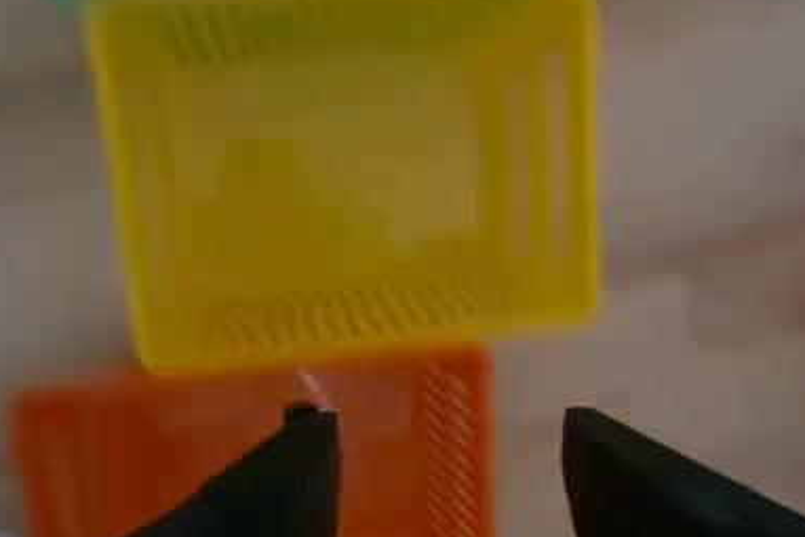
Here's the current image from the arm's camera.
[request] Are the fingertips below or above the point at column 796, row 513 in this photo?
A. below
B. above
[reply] B
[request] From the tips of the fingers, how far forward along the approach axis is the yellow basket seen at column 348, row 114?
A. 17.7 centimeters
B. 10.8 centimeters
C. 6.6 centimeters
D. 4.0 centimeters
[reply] A
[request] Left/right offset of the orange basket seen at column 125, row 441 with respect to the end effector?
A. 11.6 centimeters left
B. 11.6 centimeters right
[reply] A
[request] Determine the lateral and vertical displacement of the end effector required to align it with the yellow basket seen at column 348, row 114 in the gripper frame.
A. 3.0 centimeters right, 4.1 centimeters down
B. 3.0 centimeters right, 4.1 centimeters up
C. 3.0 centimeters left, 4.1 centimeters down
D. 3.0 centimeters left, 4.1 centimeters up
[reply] D
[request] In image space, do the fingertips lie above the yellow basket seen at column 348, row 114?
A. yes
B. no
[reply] B
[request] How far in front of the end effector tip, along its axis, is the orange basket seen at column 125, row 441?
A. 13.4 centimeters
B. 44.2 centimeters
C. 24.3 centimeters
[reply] A
